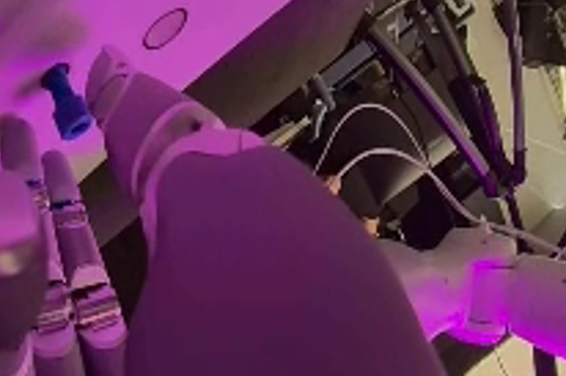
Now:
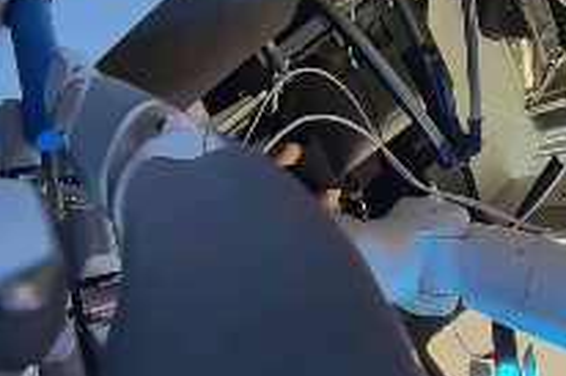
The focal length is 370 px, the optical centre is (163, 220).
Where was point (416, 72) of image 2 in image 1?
[462, 102]
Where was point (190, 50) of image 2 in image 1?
[260, 78]
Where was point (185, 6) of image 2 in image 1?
[267, 38]
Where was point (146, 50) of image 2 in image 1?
[228, 77]
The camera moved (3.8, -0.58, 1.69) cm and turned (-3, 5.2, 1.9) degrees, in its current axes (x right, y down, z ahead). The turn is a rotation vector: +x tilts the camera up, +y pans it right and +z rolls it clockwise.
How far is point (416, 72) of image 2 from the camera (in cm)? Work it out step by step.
In image 1: (462, 102)
Lens distortion: too large to triangulate
Depth ≈ 58.1 cm
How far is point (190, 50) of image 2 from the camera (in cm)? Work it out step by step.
In image 1: (260, 78)
Lens distortion: too large to triangulate
Depth ≈ 36.3 cm
